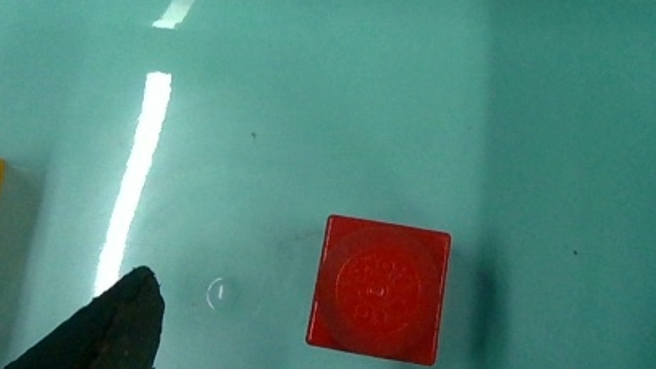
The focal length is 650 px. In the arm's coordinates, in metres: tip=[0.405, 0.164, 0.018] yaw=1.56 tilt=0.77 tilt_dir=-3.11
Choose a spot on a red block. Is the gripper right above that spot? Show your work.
Red block: pixel (378, 288)
Spot straight below the gripper: (424, 247)
Gap right in the image ≈ -0.009 m
Gap up in the image ≈ -0.009 m
Image right, in the arm's axes = (cos(yaw), sin(yaw)) = (cos(1.56), sin(1.56)) = (0.011, 1.000)
Image up, in the arm's axes = (-sin(yaw), cos(yaw)) = (-1.000, 0.011)
Move = gap right × image right + gap up × image up = -0.009 × (0.011, 1.000) + (-0.009) × (-1.000, 0.011) = (0.009, -0.009) m
Target = tip + move = (0.405, 0.164) + (0.009, -0.009) = (0.414, 0.155) m
Length of the move = √(0.009² + (-0.009)²) = 0.013 m
Lined up (within 0.02 m)? 0.013 < 0.02, so yes
